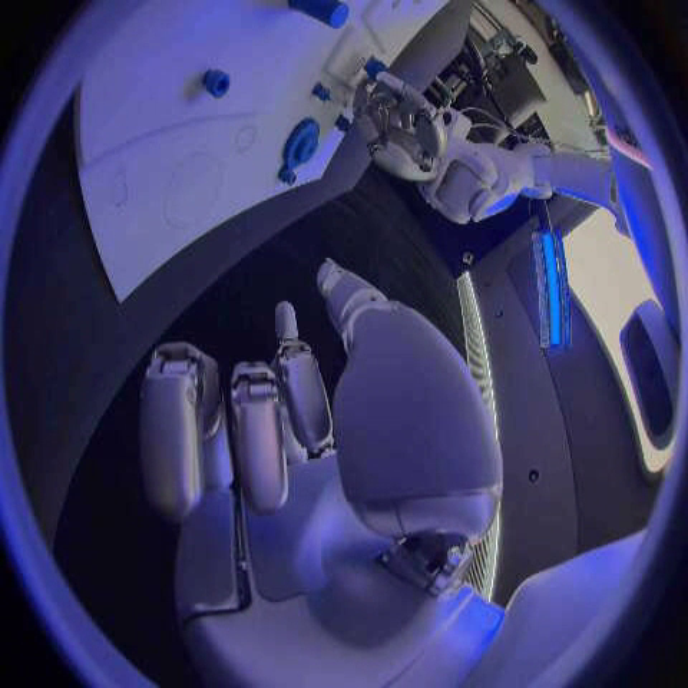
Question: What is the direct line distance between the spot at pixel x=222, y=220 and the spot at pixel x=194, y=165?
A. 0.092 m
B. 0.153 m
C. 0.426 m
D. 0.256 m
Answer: A.

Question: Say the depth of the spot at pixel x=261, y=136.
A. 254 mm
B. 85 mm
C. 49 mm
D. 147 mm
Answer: D.

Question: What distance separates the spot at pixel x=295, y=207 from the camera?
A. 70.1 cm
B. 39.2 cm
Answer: B.

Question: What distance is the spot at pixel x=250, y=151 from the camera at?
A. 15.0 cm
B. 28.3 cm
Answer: A.

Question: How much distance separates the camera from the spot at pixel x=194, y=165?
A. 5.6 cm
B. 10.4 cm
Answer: B.

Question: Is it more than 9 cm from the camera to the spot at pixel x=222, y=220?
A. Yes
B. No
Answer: A.

